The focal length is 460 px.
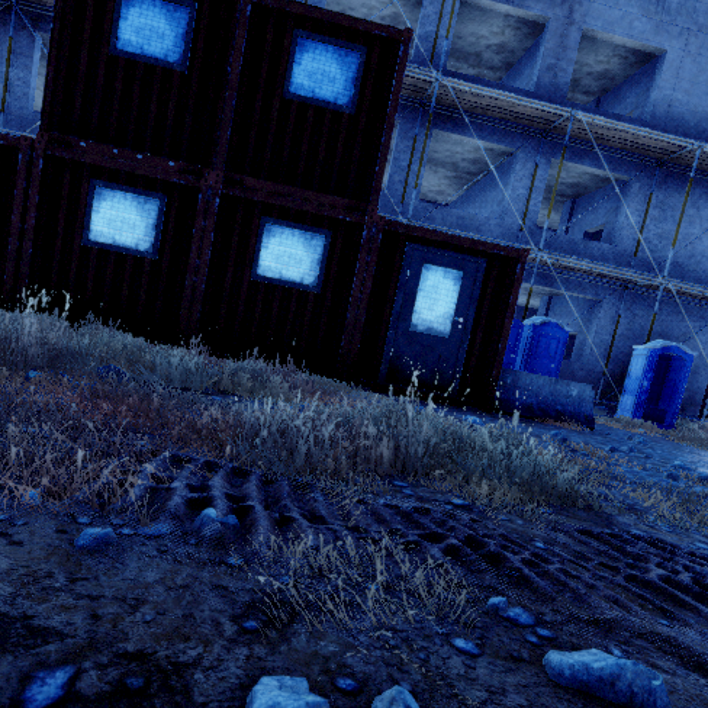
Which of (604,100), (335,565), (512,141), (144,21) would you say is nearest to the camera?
(335,565)

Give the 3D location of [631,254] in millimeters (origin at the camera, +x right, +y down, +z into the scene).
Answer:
(9215, -3229, 16641)

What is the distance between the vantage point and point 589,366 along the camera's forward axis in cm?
1663

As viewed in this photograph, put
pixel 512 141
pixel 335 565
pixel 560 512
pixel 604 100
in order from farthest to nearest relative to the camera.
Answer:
pixel 604 100 → pixel 512 141 → pixel 560 512 → pixel 335 565

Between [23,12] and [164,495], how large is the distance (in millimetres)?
18050

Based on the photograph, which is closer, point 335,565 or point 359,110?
point 335,565

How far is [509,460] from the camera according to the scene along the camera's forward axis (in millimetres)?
2857

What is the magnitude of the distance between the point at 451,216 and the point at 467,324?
29.8ft

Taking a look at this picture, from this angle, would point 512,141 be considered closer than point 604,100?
Yes

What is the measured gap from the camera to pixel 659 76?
54.3 feet

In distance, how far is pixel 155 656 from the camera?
2.73 ft

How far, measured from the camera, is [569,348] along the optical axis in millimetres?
20823

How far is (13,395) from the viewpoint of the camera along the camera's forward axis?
7.54 feet

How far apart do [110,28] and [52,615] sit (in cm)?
810

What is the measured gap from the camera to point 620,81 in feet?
62.9

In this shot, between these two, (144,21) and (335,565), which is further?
(144,21)

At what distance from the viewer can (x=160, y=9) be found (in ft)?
21.9

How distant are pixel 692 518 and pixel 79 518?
340cm

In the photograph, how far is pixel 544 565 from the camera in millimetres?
1662

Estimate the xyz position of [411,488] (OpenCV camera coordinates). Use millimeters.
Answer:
(287, 699, 2371)

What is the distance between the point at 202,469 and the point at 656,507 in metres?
2.96

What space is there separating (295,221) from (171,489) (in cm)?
601

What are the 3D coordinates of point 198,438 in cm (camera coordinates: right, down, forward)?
(-81, 44, 230)
